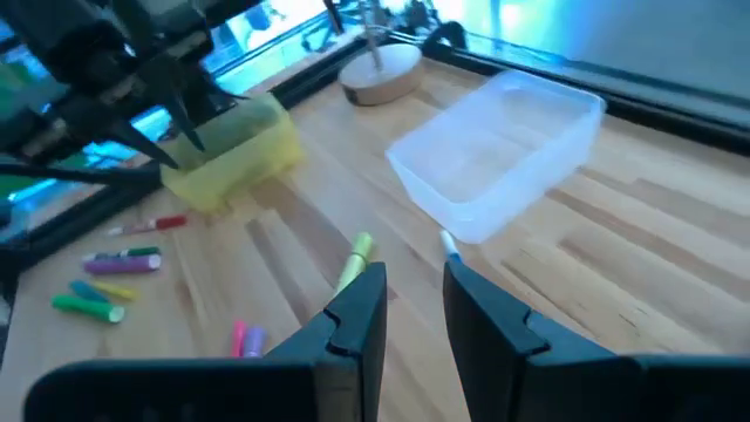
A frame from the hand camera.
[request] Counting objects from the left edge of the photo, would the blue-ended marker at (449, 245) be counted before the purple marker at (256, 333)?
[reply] no
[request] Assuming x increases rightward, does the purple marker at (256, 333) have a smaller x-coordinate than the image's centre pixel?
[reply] yes
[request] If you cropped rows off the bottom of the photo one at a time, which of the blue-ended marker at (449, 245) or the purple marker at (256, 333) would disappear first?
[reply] the purple marker
